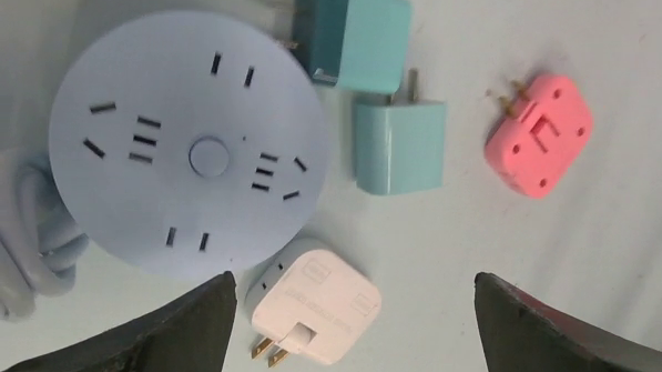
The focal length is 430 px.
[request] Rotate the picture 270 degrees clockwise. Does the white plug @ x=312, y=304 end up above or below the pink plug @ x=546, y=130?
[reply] below
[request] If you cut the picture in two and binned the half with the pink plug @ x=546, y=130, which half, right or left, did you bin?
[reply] right
